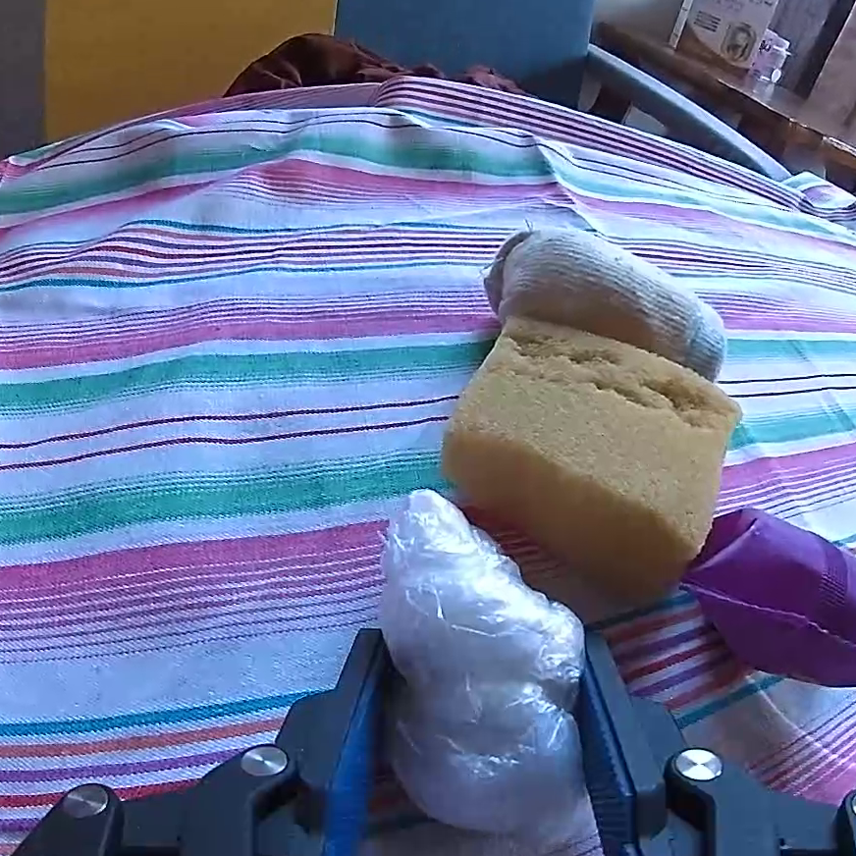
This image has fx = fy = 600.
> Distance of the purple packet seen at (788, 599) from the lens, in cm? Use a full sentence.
In camera coordinates, the purple packet seen at (788, 599) has a depth of 11.7 centimeters.
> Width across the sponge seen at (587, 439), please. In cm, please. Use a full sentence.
The estimated width of the sponge seen at (587, 439) is 6.5 centimeters.
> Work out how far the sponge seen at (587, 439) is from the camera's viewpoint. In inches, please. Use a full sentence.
The distance from the camera to the sponge seen at (587, 439) is 5.3 inches.
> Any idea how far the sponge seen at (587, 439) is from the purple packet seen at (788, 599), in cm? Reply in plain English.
Straight-line distance, the sponge seen at (587, 439) to the purple packet seen at (788, 599): 5.8 centimeters.
